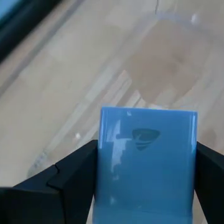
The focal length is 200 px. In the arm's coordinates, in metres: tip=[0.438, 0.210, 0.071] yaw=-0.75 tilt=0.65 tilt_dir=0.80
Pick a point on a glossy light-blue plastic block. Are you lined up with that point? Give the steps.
Glossy light-blue plastic block: at (147, 162)
Spot straight below the gripper: (142, 149)
Offset right in the picture ≈ 0.000 m
Offset up in the picture ≈ -0.008 m
Picture right, in the arm's axes = (cos(yaw), sin(yaw)) = (cos(-0.75), sin(-0.75)) = (0.732, -0.682)
Picture up, in the arm's axes = (-sin(yaw), cos(yaw)) = (0.682, 0.732)
Move = offset right × picture right + offset up × picture up = 0.000 × (0.732, -0.682) + (-0.008) × (0.682, 0.732) = (-0.005, -0.006) m
Target = tip + move = (0.438, 0.210) + (-0.005, -0.006) = (0.433, 0.204) m
Distance to move = √((-0.005)² + (-0.006)²) = 0.008 m
Lined up (within 0.02 m)? 0.008 < 0.02, so yes
